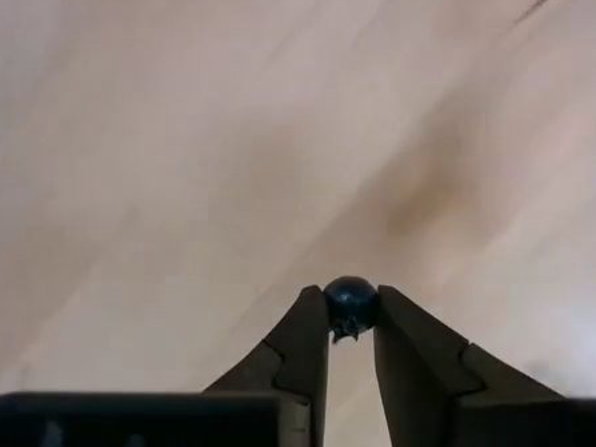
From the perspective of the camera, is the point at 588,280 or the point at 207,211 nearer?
the point at 207,211

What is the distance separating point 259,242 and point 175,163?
3.5 cm

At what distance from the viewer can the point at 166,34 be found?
12.5 centimetres

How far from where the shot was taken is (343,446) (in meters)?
0.152

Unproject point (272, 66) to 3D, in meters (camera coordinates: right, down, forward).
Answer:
(-0.008, -0.047, 0.131)

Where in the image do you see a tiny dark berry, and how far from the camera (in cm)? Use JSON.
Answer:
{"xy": [350, 296], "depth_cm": 9.7}

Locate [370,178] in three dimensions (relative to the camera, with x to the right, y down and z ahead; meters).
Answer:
(0.023, -0.015, 0.140)

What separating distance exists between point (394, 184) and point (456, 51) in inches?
1.85

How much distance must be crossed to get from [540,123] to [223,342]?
0.425 ft

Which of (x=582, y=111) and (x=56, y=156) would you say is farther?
(x=582, y=111)

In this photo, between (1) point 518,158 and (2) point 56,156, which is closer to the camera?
(2) point 56,156

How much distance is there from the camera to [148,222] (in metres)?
0.131

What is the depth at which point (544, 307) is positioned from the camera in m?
0.157

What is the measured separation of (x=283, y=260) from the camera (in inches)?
5.47

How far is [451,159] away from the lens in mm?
143

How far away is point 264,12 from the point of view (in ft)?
0.420

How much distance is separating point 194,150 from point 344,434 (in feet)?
0.360

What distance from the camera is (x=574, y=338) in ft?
0.528
